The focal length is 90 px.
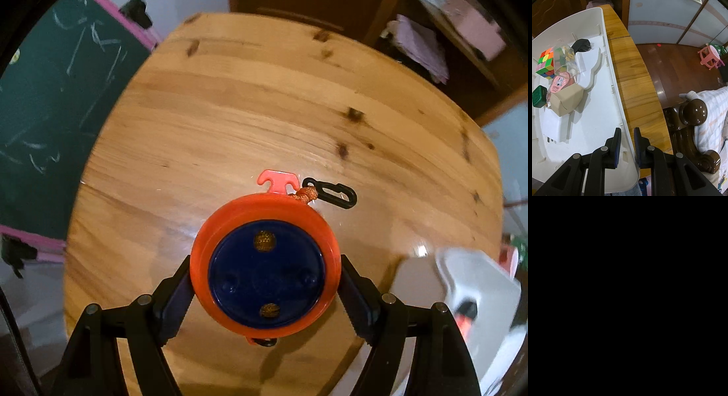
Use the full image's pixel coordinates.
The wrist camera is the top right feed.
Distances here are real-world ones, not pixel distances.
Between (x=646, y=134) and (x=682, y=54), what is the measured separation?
4.214 feet

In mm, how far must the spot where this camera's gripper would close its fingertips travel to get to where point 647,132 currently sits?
47

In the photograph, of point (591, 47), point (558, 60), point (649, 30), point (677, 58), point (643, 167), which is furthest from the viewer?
point (677, 58)

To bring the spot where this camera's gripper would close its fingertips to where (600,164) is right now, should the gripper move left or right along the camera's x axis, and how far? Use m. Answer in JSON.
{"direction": "left", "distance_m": 0.019}

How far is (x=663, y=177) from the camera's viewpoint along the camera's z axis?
0.133 ft

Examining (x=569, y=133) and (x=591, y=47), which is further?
(x=591, y=47)

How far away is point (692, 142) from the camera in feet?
1.151

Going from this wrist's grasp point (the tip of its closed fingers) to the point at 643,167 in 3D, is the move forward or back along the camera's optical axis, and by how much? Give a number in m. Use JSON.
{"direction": "back", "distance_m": 0.063}

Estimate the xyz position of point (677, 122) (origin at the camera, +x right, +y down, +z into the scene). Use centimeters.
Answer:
(21.1, 10.7, 36.5)

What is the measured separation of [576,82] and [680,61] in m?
1.193

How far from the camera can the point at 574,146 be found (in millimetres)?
137

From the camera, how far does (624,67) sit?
0.180 meters

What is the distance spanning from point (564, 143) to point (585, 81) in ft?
0.431

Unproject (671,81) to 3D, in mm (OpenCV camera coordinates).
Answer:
(441, -186, 908)

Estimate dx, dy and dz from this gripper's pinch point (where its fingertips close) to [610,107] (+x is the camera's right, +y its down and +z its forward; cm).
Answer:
(-3.2, -3.3, 3.2)

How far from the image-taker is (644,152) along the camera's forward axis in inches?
2.88

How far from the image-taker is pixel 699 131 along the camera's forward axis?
12.40 inches

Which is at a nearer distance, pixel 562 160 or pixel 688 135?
pixel 562 160

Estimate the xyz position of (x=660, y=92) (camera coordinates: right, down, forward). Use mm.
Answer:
(299, -56, 867)

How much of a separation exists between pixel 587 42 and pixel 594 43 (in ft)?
0.083

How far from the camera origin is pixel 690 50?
3.498 feet

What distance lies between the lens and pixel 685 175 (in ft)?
0.123

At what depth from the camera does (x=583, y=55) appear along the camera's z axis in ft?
0.504

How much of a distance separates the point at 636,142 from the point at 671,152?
0.114 metres

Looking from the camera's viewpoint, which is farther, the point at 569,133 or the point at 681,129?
the point at 681,129

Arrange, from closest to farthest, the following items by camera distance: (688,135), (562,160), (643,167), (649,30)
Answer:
1. (643,167)
2. (562,160)
3. (688,135)
4. (649,30)

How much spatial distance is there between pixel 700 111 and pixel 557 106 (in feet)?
1.328
